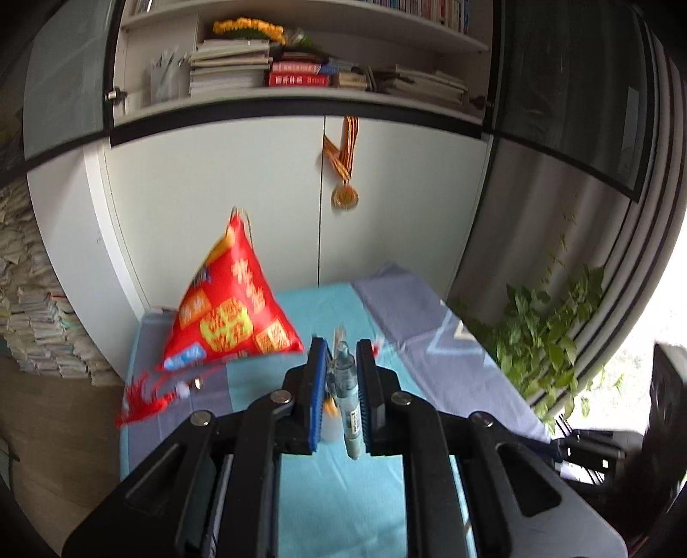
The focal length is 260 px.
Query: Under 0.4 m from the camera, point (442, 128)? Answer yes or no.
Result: no
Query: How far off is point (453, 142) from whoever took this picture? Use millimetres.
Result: 630
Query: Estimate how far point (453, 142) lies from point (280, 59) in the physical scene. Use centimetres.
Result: 53.1
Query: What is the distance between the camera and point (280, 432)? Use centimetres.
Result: 6.9
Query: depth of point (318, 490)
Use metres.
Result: 0.223
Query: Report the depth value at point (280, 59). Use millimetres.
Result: 493
